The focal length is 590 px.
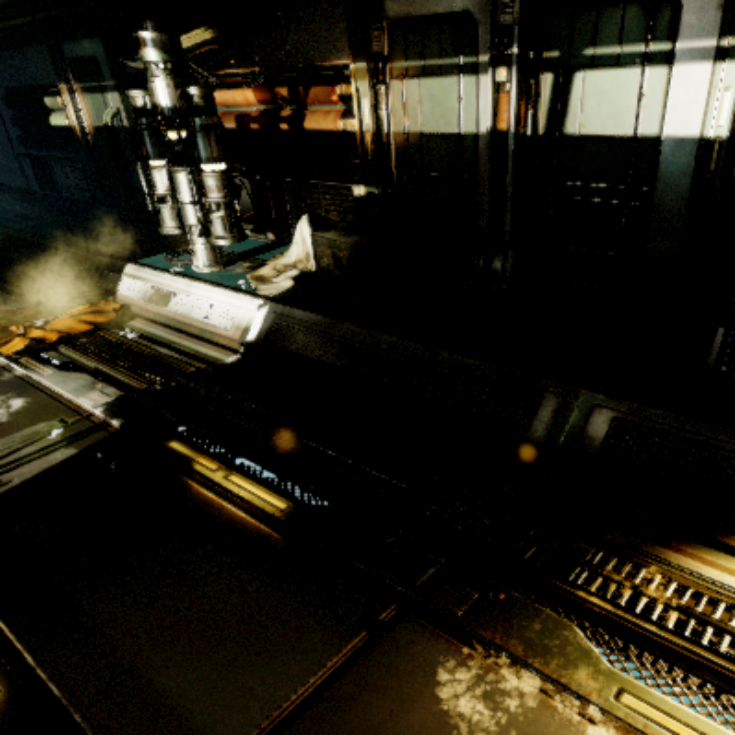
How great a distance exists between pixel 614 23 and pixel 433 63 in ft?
6.02

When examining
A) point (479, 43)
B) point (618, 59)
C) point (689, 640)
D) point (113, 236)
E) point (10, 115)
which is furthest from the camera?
point (10, 115)

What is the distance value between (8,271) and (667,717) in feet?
36.1

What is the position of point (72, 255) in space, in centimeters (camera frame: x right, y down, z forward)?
(-418, -152, 928)

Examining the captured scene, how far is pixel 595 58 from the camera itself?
509 centimetres

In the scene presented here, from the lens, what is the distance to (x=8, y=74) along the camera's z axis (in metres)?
13.0

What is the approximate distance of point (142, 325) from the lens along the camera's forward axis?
739 centimetres

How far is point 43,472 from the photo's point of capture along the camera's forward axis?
14.8 ft

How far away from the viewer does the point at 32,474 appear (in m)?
4.51

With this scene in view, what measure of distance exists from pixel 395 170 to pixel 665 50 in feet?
9.91

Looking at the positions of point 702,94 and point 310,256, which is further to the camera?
point 310,256

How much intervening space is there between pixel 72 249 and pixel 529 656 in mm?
8951

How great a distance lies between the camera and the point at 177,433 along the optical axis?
479 centimetres

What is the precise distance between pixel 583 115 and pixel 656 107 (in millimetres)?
636

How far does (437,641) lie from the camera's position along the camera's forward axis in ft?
8.87

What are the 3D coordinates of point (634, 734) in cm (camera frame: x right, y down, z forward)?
(111, 151, 215)

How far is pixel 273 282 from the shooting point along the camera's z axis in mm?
6926

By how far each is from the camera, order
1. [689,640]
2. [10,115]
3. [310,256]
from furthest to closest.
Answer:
1. [10,115]
2. [310,256]
3. [689,640]

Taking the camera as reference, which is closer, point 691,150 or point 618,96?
point 691,150

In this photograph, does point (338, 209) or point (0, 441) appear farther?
point (338, 209)

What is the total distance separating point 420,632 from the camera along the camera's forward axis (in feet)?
9.08

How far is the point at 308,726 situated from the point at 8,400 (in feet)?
15.3

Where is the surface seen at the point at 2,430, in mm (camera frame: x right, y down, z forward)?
(-2998, 572, 5206)
